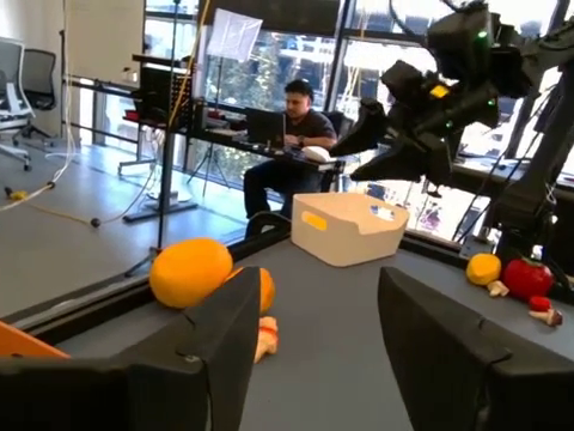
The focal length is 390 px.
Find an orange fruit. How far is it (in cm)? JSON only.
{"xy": [191, 265], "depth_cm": 41.2}
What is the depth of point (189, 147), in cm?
402.0
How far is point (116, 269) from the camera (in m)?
2.20
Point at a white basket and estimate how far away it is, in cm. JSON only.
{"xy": [348, 226], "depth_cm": 59.0}
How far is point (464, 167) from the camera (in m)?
1.04
